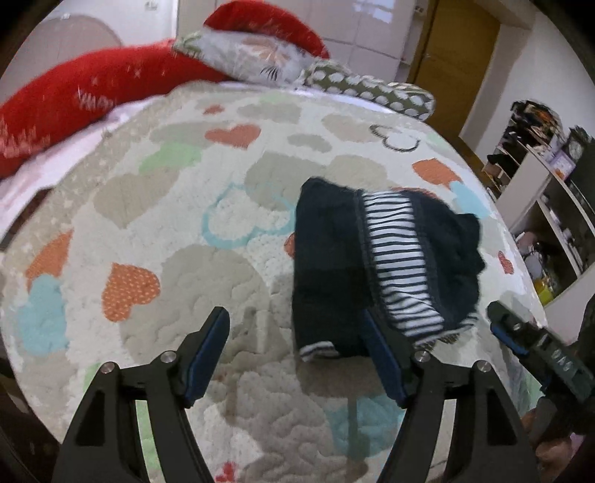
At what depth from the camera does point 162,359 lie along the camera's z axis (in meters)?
0.068

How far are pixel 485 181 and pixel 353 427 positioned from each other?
2.552 m

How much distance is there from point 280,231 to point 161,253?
0.112 metres

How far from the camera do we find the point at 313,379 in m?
0.137

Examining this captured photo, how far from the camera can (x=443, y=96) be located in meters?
1.884

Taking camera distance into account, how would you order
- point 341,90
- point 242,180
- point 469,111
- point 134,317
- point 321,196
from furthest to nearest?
point 469,111
point 341,90
point 242,180
point 321,196
point 134,317

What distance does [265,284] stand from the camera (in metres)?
0.176

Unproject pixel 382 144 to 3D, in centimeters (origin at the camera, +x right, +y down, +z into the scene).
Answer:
(16.3, -19.6, 37.4)

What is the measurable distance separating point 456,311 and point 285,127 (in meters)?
0.365

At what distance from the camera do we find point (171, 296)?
15.6cm

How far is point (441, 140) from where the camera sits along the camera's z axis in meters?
0.474

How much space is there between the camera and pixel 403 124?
49.3cm

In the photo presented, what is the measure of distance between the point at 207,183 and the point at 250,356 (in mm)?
194

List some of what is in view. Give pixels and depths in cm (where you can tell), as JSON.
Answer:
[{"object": "wooden door", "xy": [457, 47]}, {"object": "dark navy pants", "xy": [334, 268], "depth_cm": 15.8}, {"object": "black-and-white striped waistband", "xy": [401, 268], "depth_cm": 14.8}, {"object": "dotted pillow", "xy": [372, 93], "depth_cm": 54.4}, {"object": "floral pillow", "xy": [253, 56], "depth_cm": 47.6}, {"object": "heart-patterned bedspread", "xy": [148, 208], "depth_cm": 21.0}]

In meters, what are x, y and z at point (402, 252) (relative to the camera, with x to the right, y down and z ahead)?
(0.077, 0.002, 0.152)

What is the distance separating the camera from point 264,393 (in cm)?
12.8

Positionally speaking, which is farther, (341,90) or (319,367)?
(341,90)

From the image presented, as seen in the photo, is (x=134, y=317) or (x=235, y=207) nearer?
(x=134, y=317)
